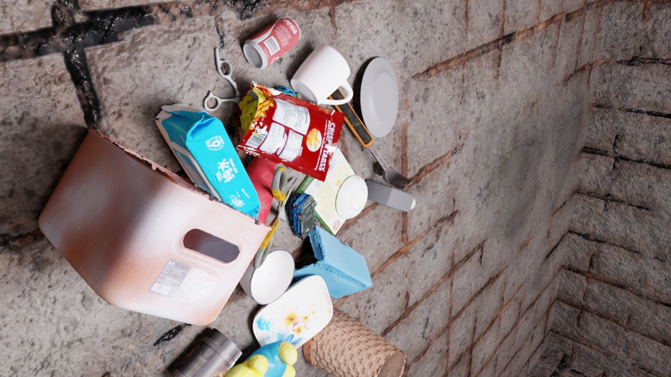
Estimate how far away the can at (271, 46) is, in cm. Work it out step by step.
Edges: (247, 60), (298, 25)
Actual size: about 10.6 cm
Size in the image = sqrt((298 - 247)^2 + (60 - 25)^2) = 62 px
Focal length: about 480 px
Distance = focal length * actual size / size in the image = 480 * 10.6 / 62 = 82.1 cm
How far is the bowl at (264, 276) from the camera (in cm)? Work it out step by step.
Edges: (246, 294), (293, 259)
Actual size: about 11.5 cm
Size in the image = sqrt((293 - 246)^2 + (294 - 259)^2) = 59 px
Distance = focal length * actual size / size in the image = 480 * 11.5 / 59 = 93.6 cm
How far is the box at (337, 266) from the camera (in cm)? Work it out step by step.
Edges: (314, 226), (371, 286)
Actual size: about 19.3 cm
Size in the image = sqrt((371 - 314)^2 + (286 - 226)^2) = 83 px
Distance = focal length * actual size / size in the image = 480 * 19.3 / 83 = 111.6 cm
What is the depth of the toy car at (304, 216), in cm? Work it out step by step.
Edges: (302, 193), (302, 240)
Actual size: about 9.7 cm
Size in the image = 240 - 193 = 47 px
Distance = focal length * actual size / size in the image = 480 * 9.7 / 47 = 99.1 cm
